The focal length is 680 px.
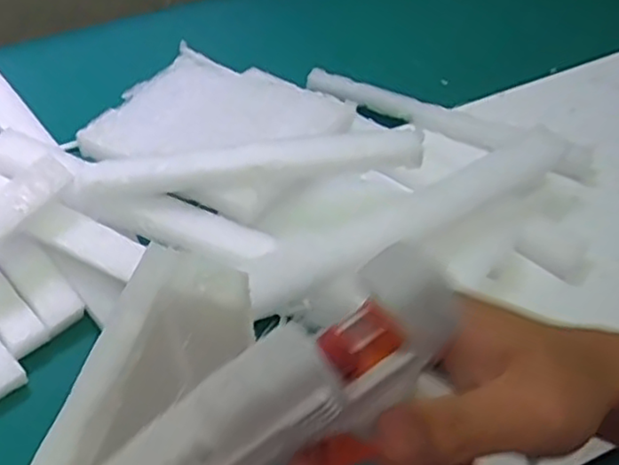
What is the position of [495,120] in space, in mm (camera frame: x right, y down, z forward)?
(156, -96, 634)

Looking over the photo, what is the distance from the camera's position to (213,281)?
283 mm

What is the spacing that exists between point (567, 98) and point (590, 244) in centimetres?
16.4

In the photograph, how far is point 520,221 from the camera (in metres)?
0.550

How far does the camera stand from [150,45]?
0.712m

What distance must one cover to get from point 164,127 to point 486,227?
255 millimetres

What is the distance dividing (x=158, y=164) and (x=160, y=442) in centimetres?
33.3

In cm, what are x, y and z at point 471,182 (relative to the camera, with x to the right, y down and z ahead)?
(11.9, -3.7, 55.4)

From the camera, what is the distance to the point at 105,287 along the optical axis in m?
0.463

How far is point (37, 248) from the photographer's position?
1.561 feet

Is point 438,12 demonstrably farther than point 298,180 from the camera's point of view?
Yes

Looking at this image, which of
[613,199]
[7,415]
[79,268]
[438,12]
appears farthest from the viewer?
[438,12]

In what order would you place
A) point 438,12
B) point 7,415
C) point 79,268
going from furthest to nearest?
point 438,12 > point 79,268 > point 7,415

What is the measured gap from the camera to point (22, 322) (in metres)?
0.442

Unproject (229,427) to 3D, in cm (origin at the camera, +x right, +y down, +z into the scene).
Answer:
(-2.2, 5.1, 17.7)

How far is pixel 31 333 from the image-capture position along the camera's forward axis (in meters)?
0.438

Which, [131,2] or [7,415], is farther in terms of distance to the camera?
[131,2]

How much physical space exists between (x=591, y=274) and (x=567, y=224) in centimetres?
4.3

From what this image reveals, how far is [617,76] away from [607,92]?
0.029m

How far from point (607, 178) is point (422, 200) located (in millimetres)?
195

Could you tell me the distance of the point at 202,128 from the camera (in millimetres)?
534

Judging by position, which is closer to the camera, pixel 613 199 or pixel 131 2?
pixel 613 199

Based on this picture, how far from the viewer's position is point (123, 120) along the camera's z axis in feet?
1.805
